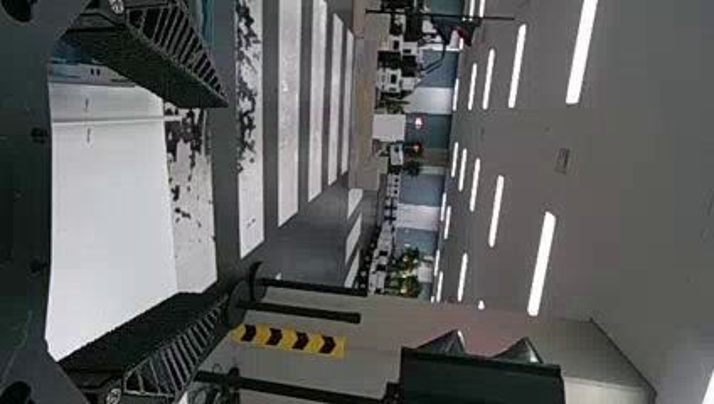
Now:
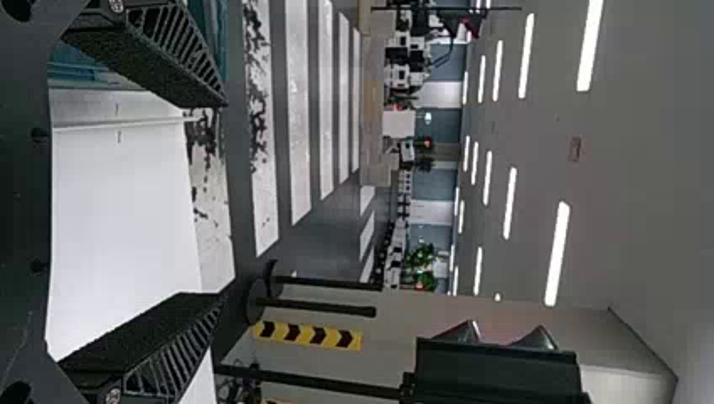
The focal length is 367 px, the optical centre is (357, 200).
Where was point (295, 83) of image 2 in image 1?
[286, 82]
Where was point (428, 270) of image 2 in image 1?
[413, 274]
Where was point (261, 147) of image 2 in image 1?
[249, 146]
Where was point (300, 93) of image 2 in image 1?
[291, 93]
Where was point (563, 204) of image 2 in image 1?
[549, 214]
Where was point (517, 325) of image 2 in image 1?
[501, 335]
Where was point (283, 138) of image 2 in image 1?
[272, 138]
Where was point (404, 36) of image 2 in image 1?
[398, 40]
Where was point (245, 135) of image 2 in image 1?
[232, 133]
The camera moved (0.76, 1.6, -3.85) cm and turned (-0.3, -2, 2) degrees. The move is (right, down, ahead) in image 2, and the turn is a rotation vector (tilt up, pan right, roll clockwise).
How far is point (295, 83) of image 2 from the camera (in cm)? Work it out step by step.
Same point in image 1: (286, 82)
Lens distortion: small
Corrected for the turn = (286, 82) rotated by (0.3, 2, -2) degrees = (295, 83)
Parallax in x = 295 - 295 = 0 px, too small to triangulate
Estimated depth ≈ 321.0 cm
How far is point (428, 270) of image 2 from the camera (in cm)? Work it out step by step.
Same point in image 1: (413, 274)
Lens distortion: small
Corrected for the turn = (413, 274) rotated by (0.3, 2, -2) degrees = (429, 270)
Parallax in x = 429 - 428 = 1 px, too small to triangulate
Estimated depth ≈ 1071.2 cm
